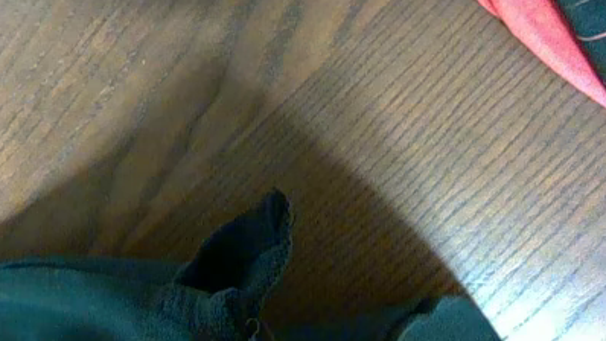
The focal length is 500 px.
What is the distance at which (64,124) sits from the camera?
0.234 m

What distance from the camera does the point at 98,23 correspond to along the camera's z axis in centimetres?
22.9

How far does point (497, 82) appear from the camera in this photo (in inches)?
8.67

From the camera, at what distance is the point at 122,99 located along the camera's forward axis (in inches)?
9.11

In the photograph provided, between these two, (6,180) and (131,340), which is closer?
(131,340)

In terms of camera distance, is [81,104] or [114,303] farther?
[81,104]

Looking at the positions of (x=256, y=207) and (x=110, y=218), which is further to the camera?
(x=110, y=218)

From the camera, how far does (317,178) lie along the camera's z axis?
229mm

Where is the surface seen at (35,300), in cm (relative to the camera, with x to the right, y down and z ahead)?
(-12.5, 6.1, 21.5)

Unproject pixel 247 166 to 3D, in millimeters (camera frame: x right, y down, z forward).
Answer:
(-27, -2, 230)

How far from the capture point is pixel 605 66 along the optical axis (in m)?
0.205

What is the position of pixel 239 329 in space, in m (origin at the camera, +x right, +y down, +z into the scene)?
(-0.011, 0.028, 0.087)

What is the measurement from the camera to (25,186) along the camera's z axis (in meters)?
0.239

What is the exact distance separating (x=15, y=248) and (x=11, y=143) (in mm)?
56

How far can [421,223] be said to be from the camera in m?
0.227

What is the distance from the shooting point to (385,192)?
8.94 inches

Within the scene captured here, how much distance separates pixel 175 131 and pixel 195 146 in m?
0.012

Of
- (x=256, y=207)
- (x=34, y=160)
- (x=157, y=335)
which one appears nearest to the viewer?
(x=157, y=335)

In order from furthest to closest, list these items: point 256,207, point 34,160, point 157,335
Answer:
point 34,160, point 256,207, point 157,335

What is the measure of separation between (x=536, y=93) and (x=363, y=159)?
74 mm

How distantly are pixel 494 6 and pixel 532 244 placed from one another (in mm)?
100

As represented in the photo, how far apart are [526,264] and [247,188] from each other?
12.5 cm

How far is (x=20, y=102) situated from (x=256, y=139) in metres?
0.124
